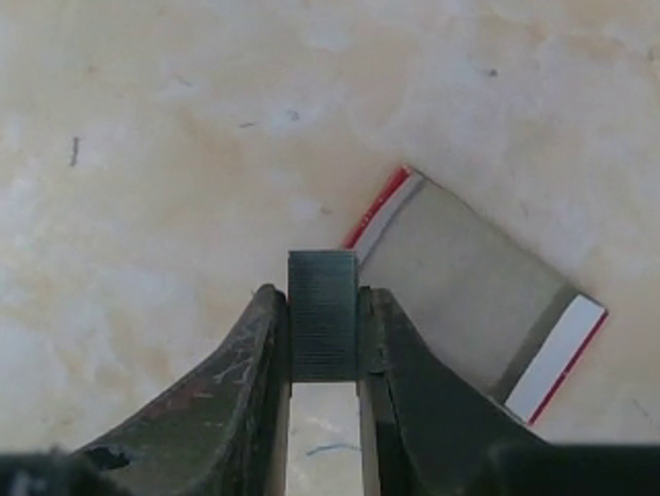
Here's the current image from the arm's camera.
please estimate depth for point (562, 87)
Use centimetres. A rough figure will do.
22 centimetres
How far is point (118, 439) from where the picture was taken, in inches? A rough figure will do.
3 inches
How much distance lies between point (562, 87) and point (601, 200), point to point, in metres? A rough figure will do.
0.03 metres
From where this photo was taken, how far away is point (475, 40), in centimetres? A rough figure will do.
21 centimetres
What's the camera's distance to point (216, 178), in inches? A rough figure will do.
8 inches
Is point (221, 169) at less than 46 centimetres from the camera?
Yes
